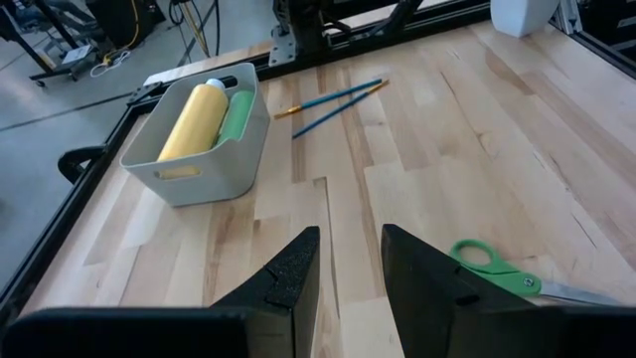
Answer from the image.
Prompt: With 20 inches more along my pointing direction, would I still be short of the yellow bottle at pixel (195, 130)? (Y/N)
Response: N

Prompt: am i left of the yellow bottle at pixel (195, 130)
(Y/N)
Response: N

